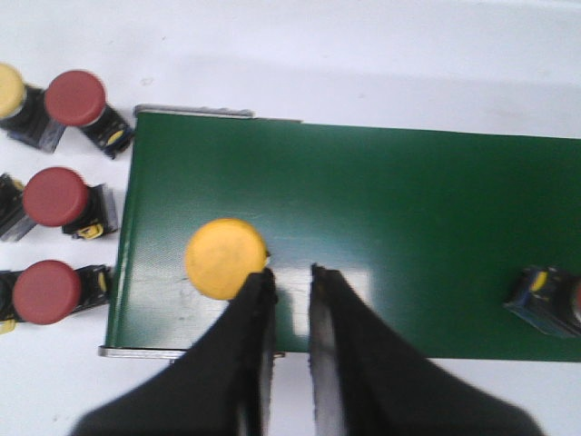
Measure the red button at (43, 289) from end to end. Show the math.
Physical span ≈ 3.6 cm
Endpoints: (24, 270), (67, 313)
Span in pixels = √((67 - 24)² + (313 - 270)²) = 61 px
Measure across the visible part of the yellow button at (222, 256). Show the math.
Physical span ≈ 4.4 cm
Endpoints: (194, 284), (253, 227)
Span in pixels = √((253 - 194)² + (284 - 227)²) = 82 px
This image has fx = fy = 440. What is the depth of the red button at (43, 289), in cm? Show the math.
Depth = focal length · physical span / span in pixels = 440 · 3.6 / 61 = 26.0 cm
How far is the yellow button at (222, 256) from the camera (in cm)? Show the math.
Depth = focal length · physical span / span in pixels = 440 · 4.4 / 82 = 23.6 cm
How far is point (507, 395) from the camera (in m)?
0.34
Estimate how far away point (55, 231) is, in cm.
34.3
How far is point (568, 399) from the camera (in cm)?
34.3
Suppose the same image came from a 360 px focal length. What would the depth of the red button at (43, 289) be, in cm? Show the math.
Depth = focal length · physical span / span in pixels = 360 · 3.6 / 61 = 21.2 cm
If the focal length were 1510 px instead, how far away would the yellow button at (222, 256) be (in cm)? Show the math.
Depth = focal length · physical span / span in pixels = 1510 · 4.4 / 82 = 81.0 cm
